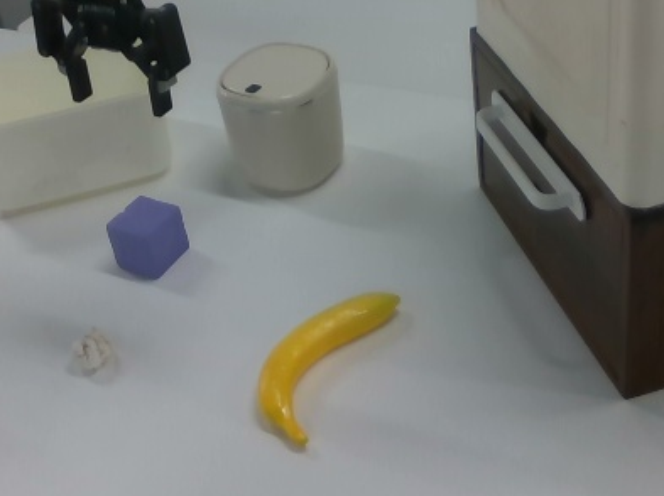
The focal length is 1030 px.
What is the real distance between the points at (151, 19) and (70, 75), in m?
0.127
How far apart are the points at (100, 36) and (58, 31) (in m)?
0.070
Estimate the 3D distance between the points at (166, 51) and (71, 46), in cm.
10.1
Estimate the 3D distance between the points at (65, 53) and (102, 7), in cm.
7.3
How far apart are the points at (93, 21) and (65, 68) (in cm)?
7.4
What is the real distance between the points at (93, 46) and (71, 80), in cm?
5.2
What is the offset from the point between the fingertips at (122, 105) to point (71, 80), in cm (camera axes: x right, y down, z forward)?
-4.7, -2.3, -0.1
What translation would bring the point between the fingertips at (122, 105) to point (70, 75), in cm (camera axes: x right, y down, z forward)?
-4.8, -2.8, -0.3
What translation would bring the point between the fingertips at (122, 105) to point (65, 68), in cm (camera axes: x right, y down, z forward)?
-5.4, -3.4, 0.2
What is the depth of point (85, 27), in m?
0.898
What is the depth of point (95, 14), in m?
0.895
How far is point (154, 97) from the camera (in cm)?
91.0
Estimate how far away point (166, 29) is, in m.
0.874
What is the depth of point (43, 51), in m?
0.945
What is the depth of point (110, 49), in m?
0.907
